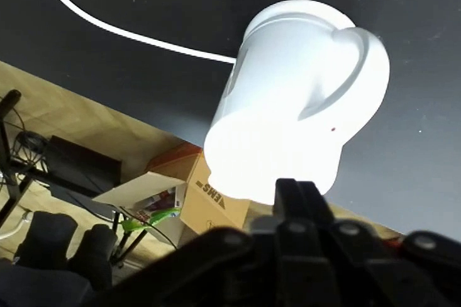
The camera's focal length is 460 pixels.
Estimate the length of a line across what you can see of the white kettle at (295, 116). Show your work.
Actual size ≈ 21.5 cm
Edge pixels: (263, 202), (335, 9)
Size in the image = sqrt((335 - 263)^2 + (202 - 9)^2) = 206 px
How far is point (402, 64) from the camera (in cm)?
50.8
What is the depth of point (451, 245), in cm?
12.0
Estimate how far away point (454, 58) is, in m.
0.48
